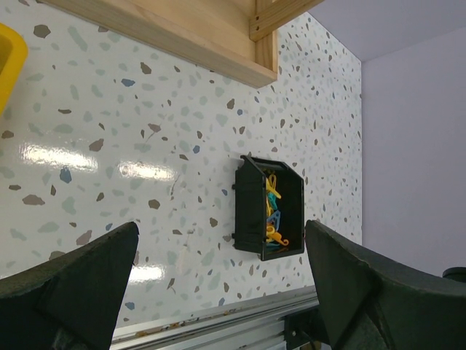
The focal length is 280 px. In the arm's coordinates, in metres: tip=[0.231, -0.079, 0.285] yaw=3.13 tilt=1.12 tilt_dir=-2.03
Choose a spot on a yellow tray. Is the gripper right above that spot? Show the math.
Yellow tray: pixel (13, 49)
Spot straight below the gripper: (80, 213)
Offset right in the image ≈ -0.081 m
Offset up in the image ≈ 0.155 m
Image right, in the arm's axes = (cos(yaw), sin(yaw)) = (cos(3.13), sin(3.13)) = (-1.000, 0.012)
Image up, in the arm's axes = (-sin(yaw), cos(yaw)) = (-0.012, -1.000)
Move = offset right · image right + offset up · image up = -0.081 · (-1.000, 0.012) + 0.155 · (-0.012, -1.000) = (0.079, -0.156) m
Goal = tip + move = (0.231, -0.079) + (0.079, -0.156) = (0.310, -0.235) m
Distance to move = √(0.079² + (-0.156)²) = 0.175 m
Lined up (within 0.02 m)? 0.175 ≥ 0.02, so no
